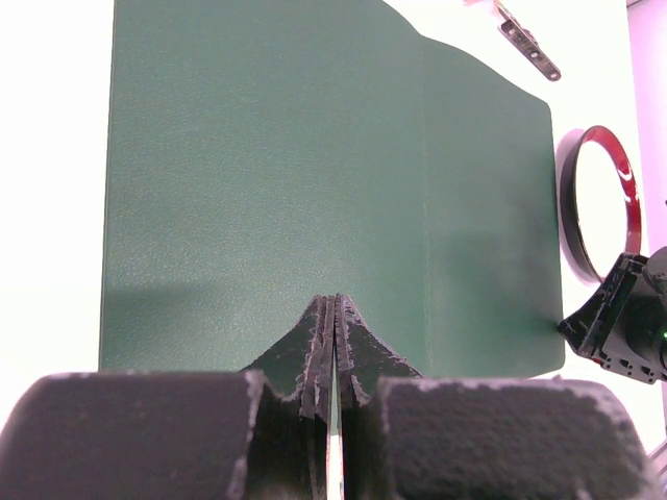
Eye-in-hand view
Pick the farther one: the spot at <72, 143> or the spot at <405, 329>. -> The spot at <405, 329>.
Not the pixel distance, the real one: how far is the spot at <1, 156> from the spot at <451, 352>? -> Approximately 30.4cm.
Along the camera's depth axis, how much farther is the spot at <584, 330> than the spot at <451, 352>? -> Approximately 5.8cm.
In this picture, how far from the camera is the spot at <247, 284>? -> Approximately 22.6cm.
Looking at this photo, is the spot at <202, 275> or the spot at <1, 156> farther from where the picture was taken? -> The spot at <202, 275>.
